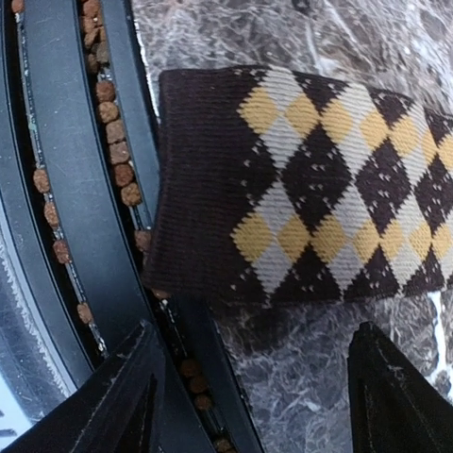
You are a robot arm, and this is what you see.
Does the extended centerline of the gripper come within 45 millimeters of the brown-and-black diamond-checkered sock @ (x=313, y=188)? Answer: Yes
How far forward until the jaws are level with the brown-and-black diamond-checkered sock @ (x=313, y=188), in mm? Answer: 46 millimeters
